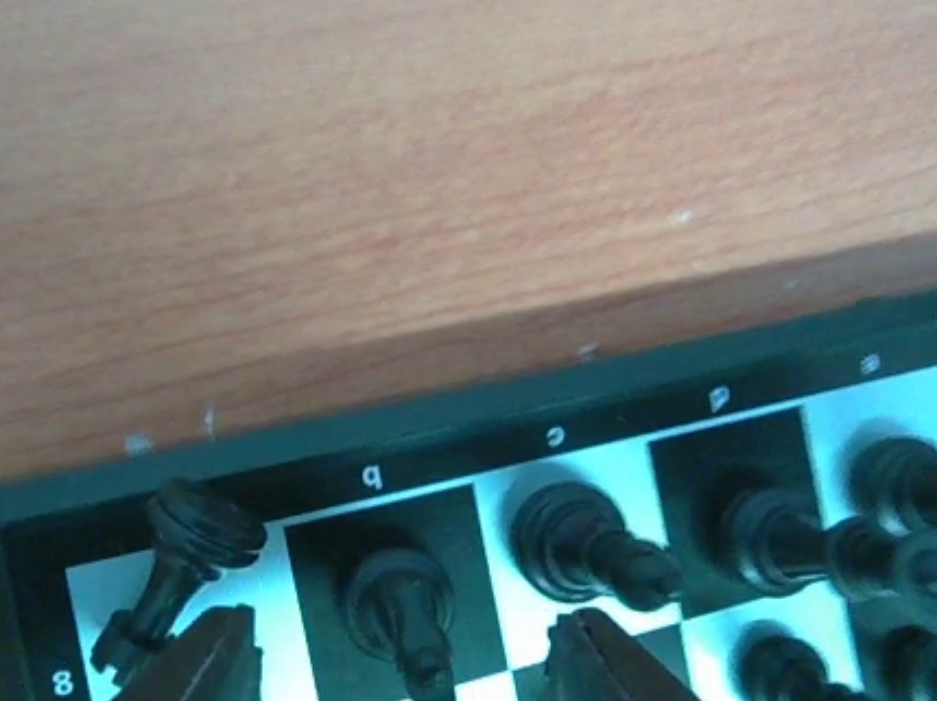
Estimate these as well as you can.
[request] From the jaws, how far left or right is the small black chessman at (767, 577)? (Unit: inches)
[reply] Right 2.4 in.
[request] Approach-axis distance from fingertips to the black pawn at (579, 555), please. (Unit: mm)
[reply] 33 mm.
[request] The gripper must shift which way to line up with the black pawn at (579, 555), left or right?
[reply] Right.
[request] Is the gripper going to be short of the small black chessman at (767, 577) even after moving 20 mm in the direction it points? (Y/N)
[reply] Y.
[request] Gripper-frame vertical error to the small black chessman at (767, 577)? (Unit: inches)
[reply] Down 0.8 in.
